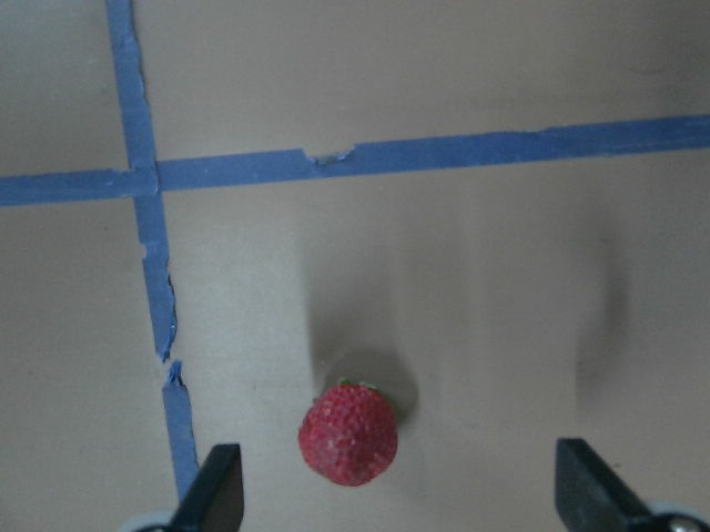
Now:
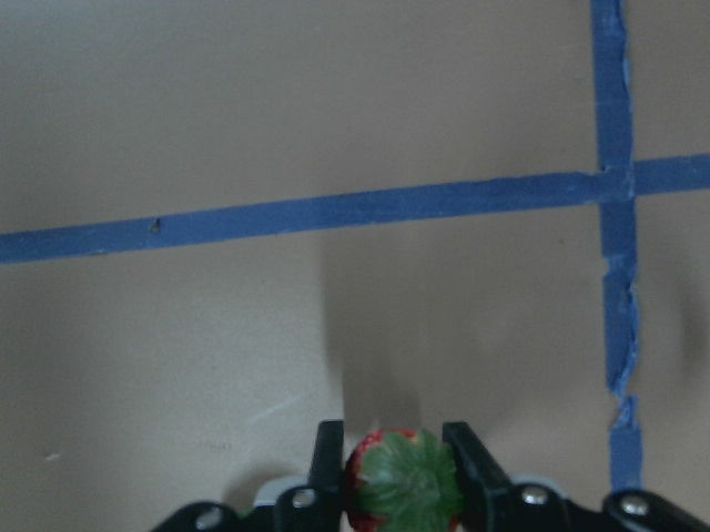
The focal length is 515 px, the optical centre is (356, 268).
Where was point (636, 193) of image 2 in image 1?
[160, 188]
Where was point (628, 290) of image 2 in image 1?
[164, 271]
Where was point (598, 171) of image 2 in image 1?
[129, 169]
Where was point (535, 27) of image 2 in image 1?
[66, 42]
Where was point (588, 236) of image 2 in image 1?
[127, 224]
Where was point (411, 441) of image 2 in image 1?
out of view
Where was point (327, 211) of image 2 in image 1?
out of view
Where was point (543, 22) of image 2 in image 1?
[71, 38]
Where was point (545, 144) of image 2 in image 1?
[84, 144]
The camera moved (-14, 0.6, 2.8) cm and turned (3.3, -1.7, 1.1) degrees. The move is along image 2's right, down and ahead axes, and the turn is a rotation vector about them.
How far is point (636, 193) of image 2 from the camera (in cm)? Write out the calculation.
In image 1: (160, 188)
Lens distortion: small
Without the rotation = (160, 188) rotated by (-3.3, 1.7, -1.1) degrees = (177, 222)
Disparity in x = 177 − 636 = -459 px
Pixels from centre = 177 − 356 = -179 px
Depth = (focal length × move right − pixels from centre × move ahead) / disparity = (515 × (-14) − (-179) × 2.8) / (-459) = (-7210 − (-501.2)) / (-459) = -6708.8 / (-459) = 14.6 cm
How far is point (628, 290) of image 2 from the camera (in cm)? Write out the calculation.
In image 1: (164, 271)
Lens distortion: small
Without the rotation = (164, 271) rotated by (-3.3, 1.7, -1.1) degrees = (181, 304)
Disparity in x = 181 − 628 = -447 px
Pixels from centre = 181 − 356 = -175 px
Depth = (focal length × move right − pixels from centre × move ahead) / disparity = (515 × (-14) − (-175) × 2.8) / (-447) = (-7210 − (-490)) / (-447) = -6720 / (-447) = 15.0 cm
